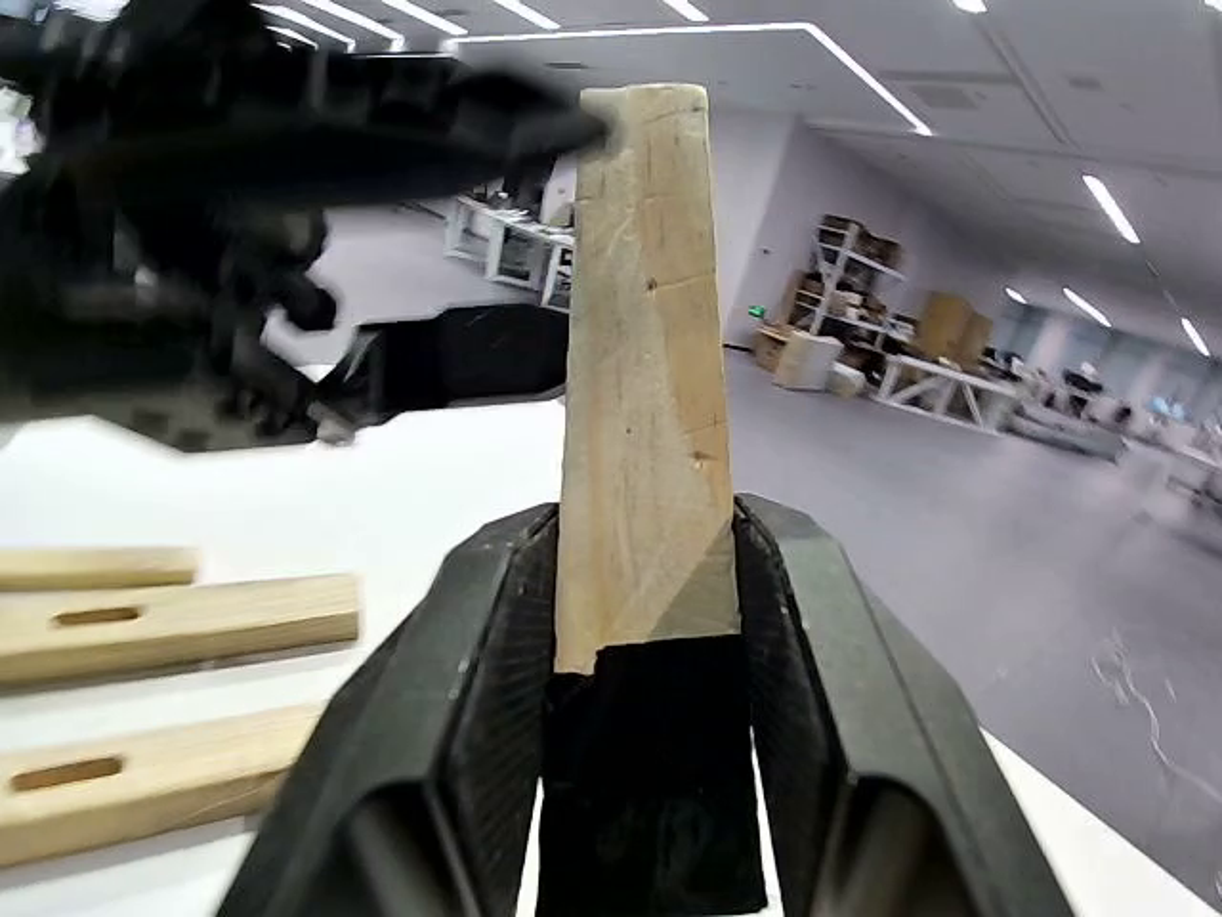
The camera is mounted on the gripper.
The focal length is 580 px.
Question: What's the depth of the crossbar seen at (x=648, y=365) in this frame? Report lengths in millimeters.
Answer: I'd say 104 mm.

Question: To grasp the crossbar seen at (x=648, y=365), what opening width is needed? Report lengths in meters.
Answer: About 0.028 m across.

